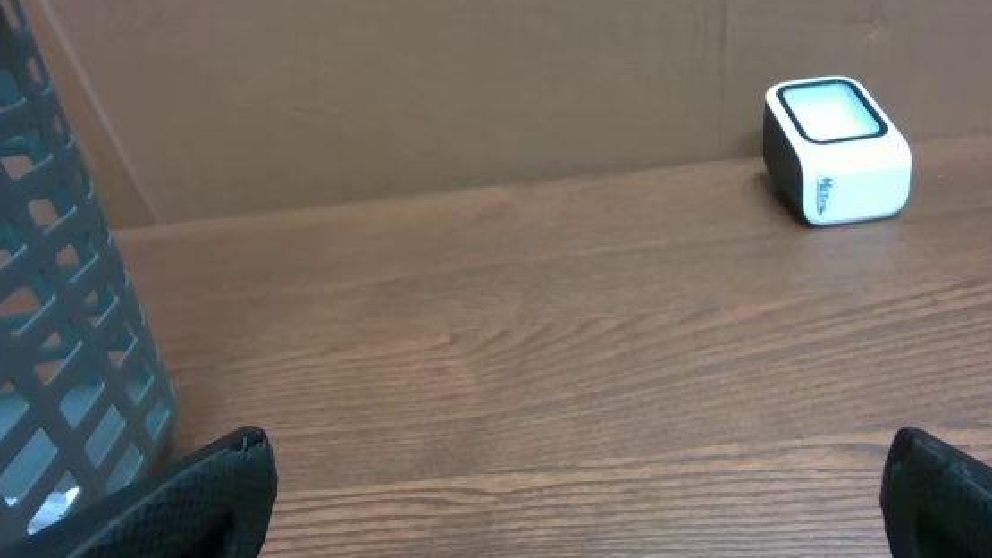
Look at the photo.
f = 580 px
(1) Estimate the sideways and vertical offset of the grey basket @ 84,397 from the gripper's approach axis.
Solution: 21.5 cm left and 9.7 cm down
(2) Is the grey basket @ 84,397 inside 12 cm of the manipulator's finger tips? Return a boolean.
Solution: False
